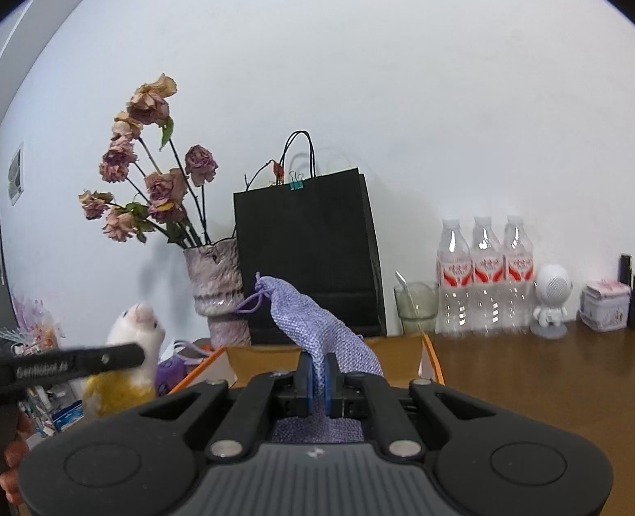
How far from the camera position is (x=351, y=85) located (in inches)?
21.49

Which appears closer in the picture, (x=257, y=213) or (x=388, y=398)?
(x=388, y=398)

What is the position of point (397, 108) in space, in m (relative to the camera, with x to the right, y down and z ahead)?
(0.153, -0.295, 0.529)

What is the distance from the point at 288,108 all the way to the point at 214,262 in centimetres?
35.9

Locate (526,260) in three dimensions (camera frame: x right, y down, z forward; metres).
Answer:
(0.371, -0.006, 0.449)

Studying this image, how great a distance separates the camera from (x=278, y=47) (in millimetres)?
573

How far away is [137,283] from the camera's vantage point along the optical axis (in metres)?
0.843

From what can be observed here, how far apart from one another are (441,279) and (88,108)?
1.287 metres

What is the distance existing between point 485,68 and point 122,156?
70.7 centimetres

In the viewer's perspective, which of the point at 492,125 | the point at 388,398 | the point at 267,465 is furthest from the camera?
the point at 492,125

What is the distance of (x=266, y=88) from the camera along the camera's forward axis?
0.601 metres

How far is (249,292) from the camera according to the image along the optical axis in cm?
56.3

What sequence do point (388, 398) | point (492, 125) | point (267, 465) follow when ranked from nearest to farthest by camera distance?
point (267, 465), point (388, 398), point (492, 125)

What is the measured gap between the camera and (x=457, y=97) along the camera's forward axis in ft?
1.591

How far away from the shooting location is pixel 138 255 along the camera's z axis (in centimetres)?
81.9

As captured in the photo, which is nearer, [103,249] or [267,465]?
[267,465]

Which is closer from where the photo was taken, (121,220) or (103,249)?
(121,220)

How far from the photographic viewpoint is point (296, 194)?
1.723 ft

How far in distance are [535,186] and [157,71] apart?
3.284 ft

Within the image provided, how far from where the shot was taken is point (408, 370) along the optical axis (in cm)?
41.1

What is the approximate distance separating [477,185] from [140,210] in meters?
0.689

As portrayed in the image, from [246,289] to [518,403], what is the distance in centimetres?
49.3

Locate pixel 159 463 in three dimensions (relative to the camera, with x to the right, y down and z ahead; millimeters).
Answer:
(-31, 38, 42)
